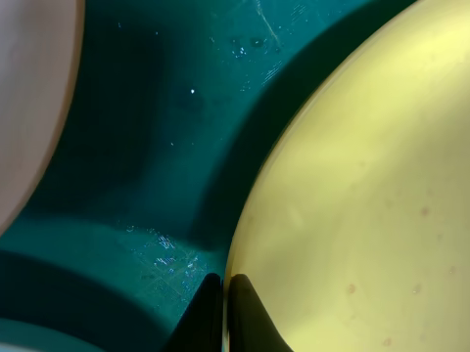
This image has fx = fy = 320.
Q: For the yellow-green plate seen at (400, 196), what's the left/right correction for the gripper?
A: I'd say 61 millimeters right.
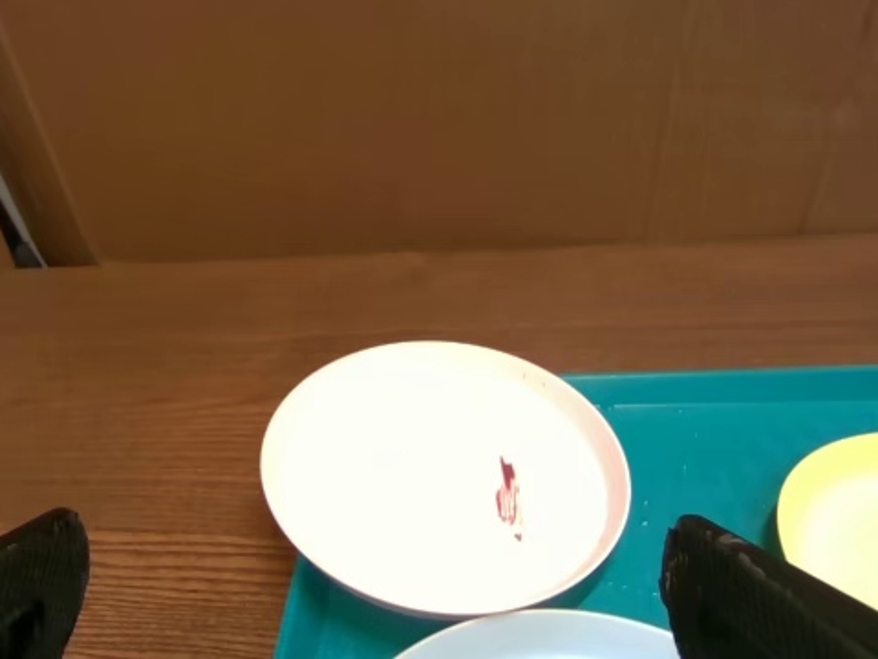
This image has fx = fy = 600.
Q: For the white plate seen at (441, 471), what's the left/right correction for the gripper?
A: I'd say 36 millimeters right.
